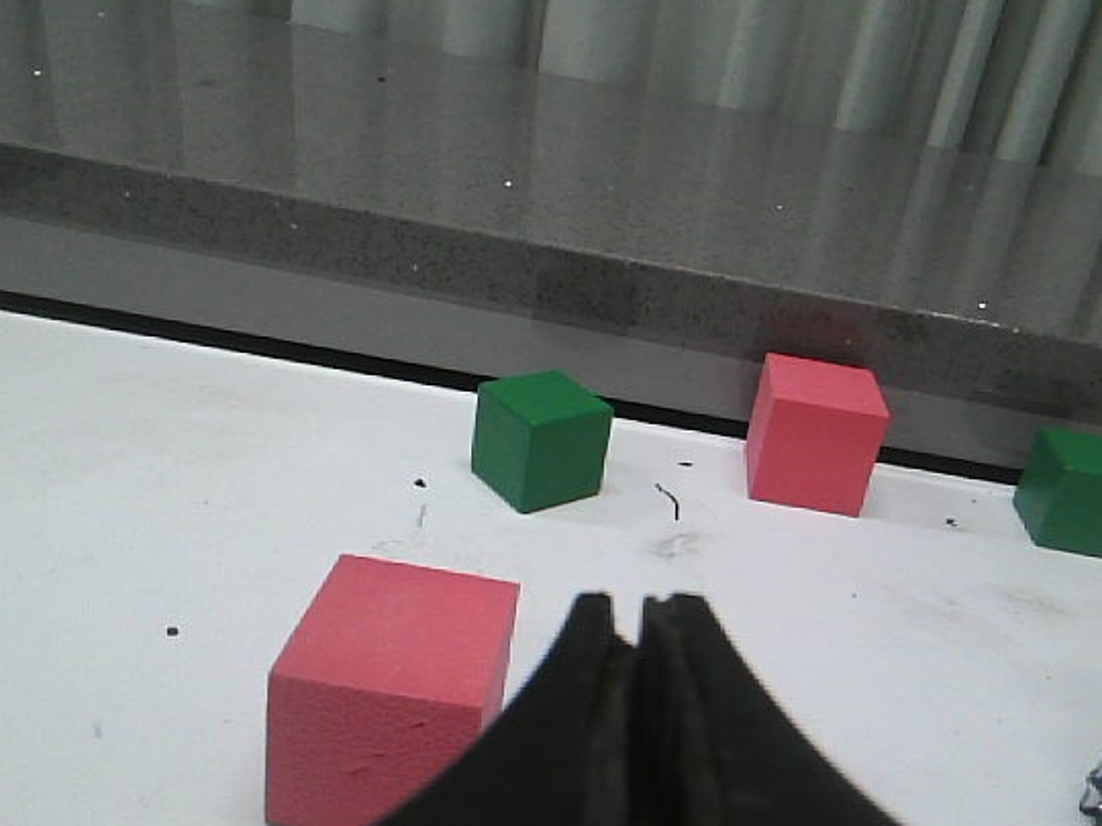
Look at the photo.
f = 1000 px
**Question:** Measuring distance in pixels from the image's bottom edge, which of the large red cube seen at 388,676 or the green cube seen at 541,431 is farther?
**Answer:** The green cube

**Question:** Suppose a person claims the large red cube seen at 388,676 is farther from the lens than the green cube seen at 541,431. Is that person right or wrong?
**Answer:** Wrong

